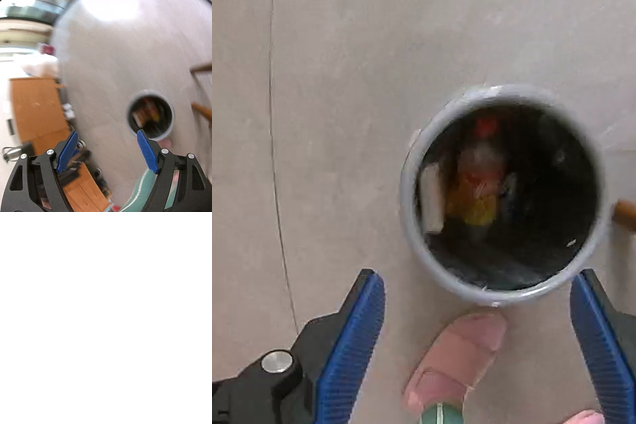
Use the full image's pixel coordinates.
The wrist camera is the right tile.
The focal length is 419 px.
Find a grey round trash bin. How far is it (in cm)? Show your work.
Location: (417, 229)
Endpoints: (420, 258), (585, 133)
Apparent size = sqrt((585 - 420)**2 + (258 - 133)**2) = 207 px
True size ~ 23.1 cm
Distance = focal length * true size / apparent size = 419 * 23.1 / 207 = 46.8 cm
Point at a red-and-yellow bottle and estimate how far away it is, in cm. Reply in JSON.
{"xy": [476, 184], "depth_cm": 57.8}
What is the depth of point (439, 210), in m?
0.503
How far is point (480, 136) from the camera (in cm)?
55.0
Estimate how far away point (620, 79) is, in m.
0.710
